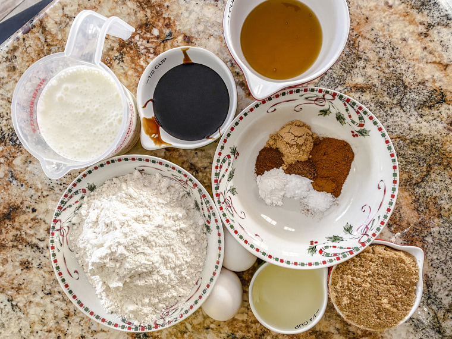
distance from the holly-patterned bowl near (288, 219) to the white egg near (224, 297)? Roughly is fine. Around 11 cm.
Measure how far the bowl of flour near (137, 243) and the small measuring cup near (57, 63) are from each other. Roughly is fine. Around 19 cm.
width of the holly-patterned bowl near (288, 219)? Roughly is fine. Around 19 cm.
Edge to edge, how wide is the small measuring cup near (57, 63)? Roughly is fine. Around 12 cm.
